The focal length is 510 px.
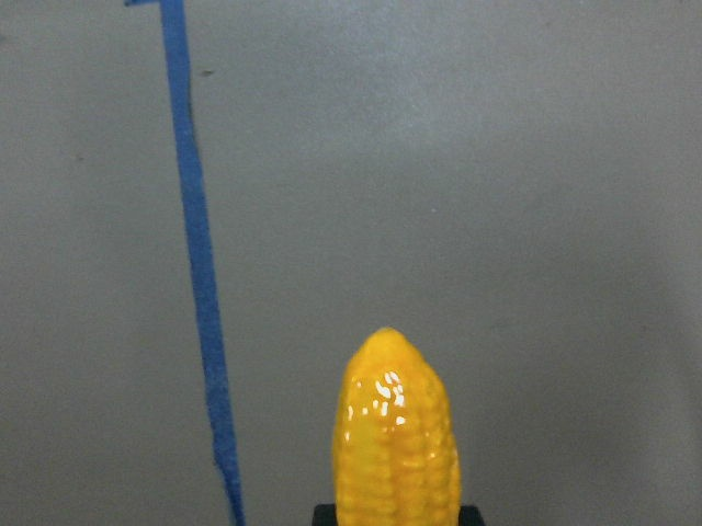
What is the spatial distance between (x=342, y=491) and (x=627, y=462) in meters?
0.14

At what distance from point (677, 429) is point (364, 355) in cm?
14.5

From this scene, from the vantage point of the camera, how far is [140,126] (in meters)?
0.21

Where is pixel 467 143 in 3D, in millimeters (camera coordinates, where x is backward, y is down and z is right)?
(-205, -48, 47)

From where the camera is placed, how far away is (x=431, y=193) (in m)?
0.20

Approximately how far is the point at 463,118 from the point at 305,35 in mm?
73

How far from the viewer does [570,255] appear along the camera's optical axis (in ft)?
0.66

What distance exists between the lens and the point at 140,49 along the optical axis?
21.0 cm

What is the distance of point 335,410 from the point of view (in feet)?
0.67

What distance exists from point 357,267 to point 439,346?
4.6 cm

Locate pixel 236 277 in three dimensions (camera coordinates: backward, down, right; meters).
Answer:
(-0.207, 0.007, -0.047)

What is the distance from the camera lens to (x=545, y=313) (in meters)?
0.20

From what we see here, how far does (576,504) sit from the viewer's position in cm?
20.0

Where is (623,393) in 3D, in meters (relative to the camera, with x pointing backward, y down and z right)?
(-0.200, 0.052, 0.107)

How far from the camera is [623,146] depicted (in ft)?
0.67

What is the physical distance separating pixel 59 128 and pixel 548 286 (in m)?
0.21

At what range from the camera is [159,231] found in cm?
20.8
